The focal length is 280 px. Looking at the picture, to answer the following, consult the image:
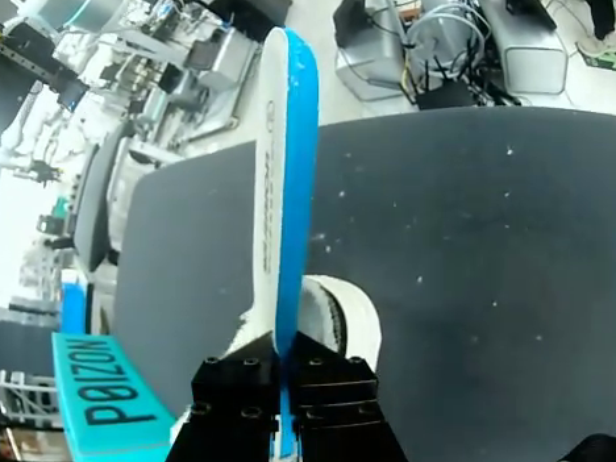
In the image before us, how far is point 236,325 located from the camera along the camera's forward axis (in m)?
0.25

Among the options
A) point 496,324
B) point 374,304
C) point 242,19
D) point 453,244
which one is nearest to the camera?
point 496,324

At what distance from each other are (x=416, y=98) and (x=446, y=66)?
170 millimetres

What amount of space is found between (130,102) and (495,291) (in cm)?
381.1

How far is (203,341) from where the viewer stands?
0.28 meters

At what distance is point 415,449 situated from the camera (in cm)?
13.0

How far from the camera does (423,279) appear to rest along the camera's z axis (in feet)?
0.52

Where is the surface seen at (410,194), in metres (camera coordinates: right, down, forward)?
(0.068, -0.024, 0.176)

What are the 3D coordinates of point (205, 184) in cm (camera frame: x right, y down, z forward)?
(-12.9, -5.9, 33.5)

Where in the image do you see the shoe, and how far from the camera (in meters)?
(342, 313), 0.143 meters

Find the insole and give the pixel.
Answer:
(278, 213)

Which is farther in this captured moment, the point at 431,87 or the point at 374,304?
the point at 431,87

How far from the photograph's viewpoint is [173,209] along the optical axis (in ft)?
1.26

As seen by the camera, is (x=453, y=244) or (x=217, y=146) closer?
(x=453, y=244)

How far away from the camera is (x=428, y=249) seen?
0.16m

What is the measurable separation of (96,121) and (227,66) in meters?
2.78

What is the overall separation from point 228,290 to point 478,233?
226mm

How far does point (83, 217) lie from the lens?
1.28 meters

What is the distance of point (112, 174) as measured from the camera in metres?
0.95
